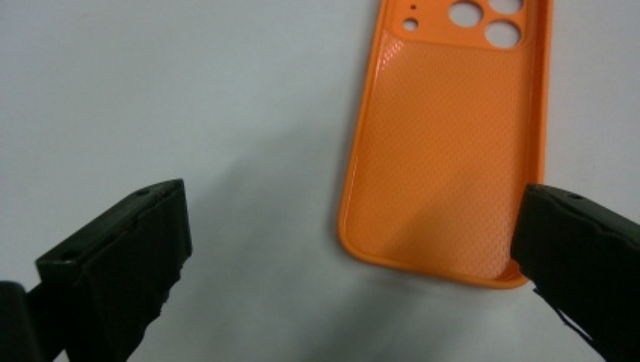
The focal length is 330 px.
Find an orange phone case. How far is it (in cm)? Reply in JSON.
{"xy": [447, 153], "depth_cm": 14.0}
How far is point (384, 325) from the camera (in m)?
0.125
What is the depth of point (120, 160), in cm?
15.8
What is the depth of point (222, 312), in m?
0.133
